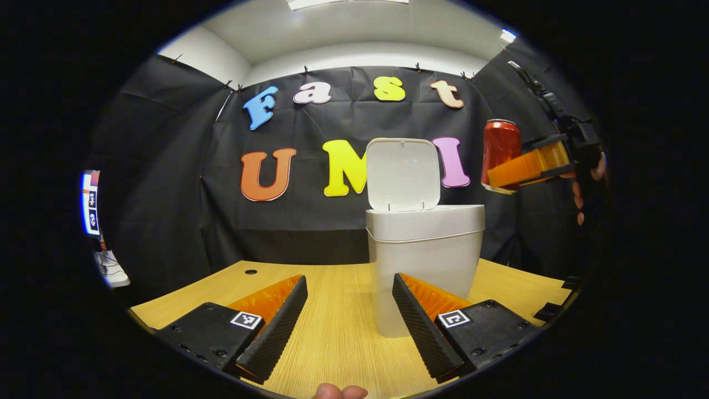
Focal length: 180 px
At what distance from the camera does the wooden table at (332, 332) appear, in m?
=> 0.263 metres
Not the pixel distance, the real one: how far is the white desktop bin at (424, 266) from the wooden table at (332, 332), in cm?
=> 24.4 centimetres
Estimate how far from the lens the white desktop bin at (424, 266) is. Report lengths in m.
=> 0.215 metres
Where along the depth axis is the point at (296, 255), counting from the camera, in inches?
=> 28.4 inches
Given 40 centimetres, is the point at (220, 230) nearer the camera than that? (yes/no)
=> No
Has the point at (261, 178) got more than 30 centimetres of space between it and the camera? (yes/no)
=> Yes
